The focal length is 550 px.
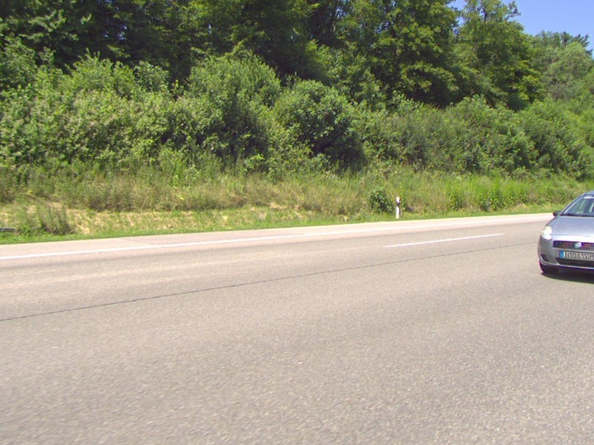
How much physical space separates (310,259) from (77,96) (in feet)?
54.4

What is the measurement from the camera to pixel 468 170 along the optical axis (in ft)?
134

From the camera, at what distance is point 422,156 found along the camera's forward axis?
37.6 m

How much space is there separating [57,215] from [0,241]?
9.41 feet

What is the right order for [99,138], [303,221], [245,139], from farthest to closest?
[245,139]
[303,221]
[99,138]

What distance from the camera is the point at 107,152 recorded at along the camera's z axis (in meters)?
21.3

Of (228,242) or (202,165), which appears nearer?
(228,242)

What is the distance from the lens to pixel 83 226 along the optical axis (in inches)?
722

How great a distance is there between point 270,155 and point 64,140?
34.8 feet

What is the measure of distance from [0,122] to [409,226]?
15716 millimetres

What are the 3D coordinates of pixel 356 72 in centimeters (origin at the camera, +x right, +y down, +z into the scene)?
(552, -1365, 5213)

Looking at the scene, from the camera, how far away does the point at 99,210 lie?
19.4 metres

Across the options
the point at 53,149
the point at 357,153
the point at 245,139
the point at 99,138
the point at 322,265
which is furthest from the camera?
the point at 357,153

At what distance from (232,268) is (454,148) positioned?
33.9 meters

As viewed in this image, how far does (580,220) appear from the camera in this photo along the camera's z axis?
9.66 meters

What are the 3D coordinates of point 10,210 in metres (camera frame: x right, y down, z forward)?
(-9.05, -0.34, 16.86)

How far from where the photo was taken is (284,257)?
11.8 meters

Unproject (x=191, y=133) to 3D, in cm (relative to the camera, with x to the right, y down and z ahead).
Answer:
(-484, -394, 2488)

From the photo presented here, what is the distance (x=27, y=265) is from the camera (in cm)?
1027

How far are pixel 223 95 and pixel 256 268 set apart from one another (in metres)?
16.7

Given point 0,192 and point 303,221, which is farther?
point 303,221

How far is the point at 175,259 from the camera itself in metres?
11.4

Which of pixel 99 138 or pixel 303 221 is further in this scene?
pixel 303 221
